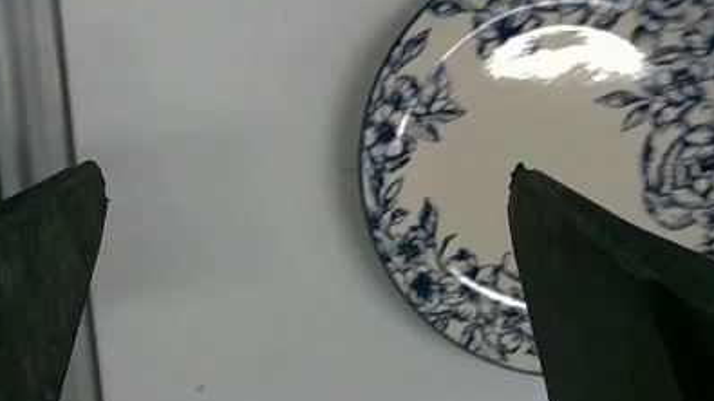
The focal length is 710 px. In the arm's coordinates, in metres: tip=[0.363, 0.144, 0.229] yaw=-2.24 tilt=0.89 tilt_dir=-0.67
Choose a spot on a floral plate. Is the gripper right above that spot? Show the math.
Floral plate: at (590, 64)
Where the gripper would land: (320, 142)
Gap right in the picture ≈ 0.140 m
Gap up in the picture ≈ 0.039 m
Picture right, in the arm's axes = (cos(yaw), sin(yaw)) = (cos(-2.24), sin(-2.24)) = (-0.620, -0.784)
Picture up, in the arm's axes = (-sin(yaw), cos(yaw)) = (0.784, -0.620)
Move = gap right × picture right + gap up × picture up = 0.140 × (-0.620, -0.784) + 0.039 × (0.784, -0.620) = (-0.056, -0.134) m
Target = tip + move = (0.363, 0.144) + (-0.056, -0.134) = (0.307, 0.010) m
Length of the move = √((-0.056)² + (-0.134)²) = 0.145 m
Lined up (within 0.02 m)? 0.145 ≥ 0.02, so no
